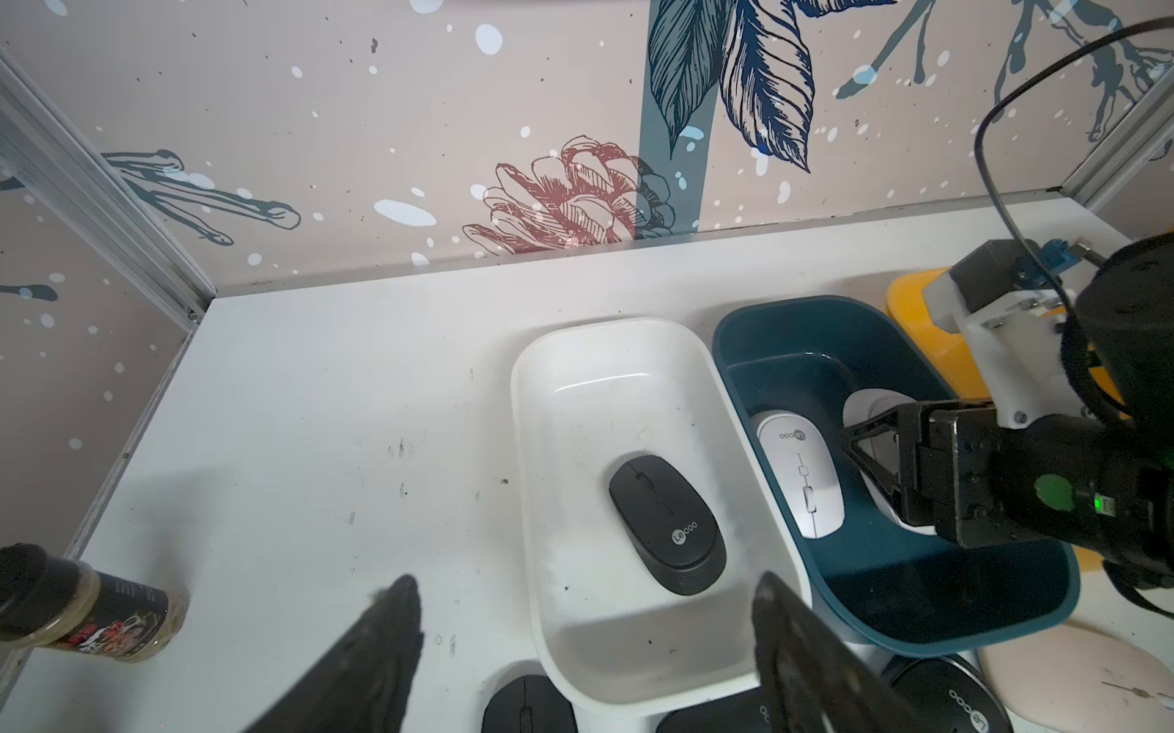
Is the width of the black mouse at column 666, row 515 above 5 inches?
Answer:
no
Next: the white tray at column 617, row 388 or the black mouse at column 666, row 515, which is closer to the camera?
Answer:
Going with the black mouse.
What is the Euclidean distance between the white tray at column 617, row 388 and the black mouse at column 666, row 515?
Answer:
Close to 12.8 centimetres.
